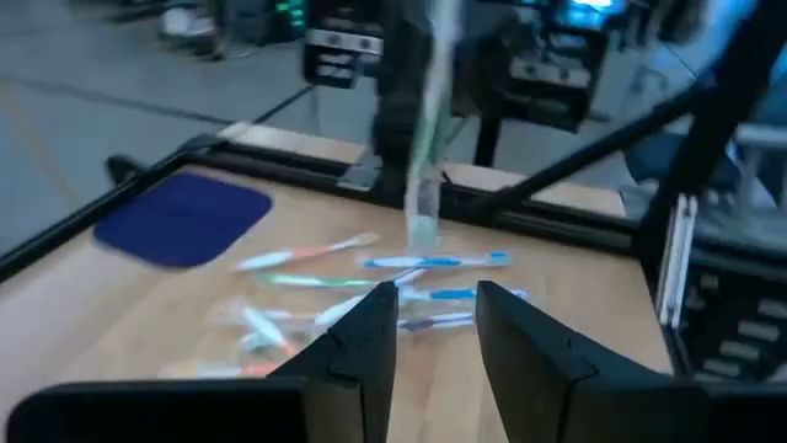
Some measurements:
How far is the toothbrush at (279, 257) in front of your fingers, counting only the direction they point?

About 14.0 inches along the axis.

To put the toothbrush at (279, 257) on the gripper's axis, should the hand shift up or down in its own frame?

Go down.

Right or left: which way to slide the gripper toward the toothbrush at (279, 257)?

From what I can see, left.

